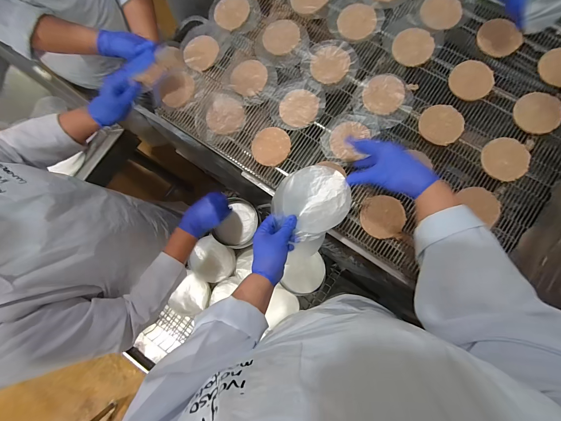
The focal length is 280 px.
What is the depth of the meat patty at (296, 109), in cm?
60.5
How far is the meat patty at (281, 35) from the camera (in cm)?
63.3
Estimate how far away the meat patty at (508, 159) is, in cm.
53.9
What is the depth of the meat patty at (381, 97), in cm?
59.1
